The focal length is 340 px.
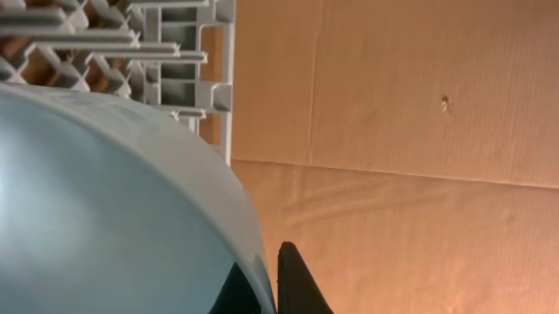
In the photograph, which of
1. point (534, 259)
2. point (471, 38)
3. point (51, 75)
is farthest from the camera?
point (534, 259)

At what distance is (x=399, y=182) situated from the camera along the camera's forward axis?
52.4 centimetres

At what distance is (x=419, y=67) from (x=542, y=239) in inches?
12.02

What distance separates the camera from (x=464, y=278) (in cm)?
52.6

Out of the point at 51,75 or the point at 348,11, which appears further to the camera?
the point at 348,11

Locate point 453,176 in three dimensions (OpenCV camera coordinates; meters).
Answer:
(0.259, 0.029, 0.504)

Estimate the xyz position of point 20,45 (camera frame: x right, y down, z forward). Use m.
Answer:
(-0.172, -0.075, 0.216)

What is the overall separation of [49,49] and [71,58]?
20 mm

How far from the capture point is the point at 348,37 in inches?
19.90

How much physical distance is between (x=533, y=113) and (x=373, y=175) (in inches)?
9.11

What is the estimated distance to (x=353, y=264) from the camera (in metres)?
0.562

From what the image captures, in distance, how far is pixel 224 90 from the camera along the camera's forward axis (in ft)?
1.213

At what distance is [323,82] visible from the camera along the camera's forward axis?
0.525m

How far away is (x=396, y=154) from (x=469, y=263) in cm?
20.0

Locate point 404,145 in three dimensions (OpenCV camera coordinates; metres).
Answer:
(0.190, -0.018, 0.513)

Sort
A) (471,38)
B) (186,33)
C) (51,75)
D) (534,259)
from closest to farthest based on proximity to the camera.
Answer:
(51,75)
(186,33)
(471,38)
(534,259)

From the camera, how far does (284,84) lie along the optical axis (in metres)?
0.539

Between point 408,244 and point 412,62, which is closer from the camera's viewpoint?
point 412,62

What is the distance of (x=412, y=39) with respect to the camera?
1.593ft

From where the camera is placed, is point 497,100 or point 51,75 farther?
point 497,100

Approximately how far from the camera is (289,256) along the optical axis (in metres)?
0.088

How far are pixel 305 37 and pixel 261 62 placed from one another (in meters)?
0.079

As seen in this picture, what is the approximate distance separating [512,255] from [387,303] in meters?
0.201
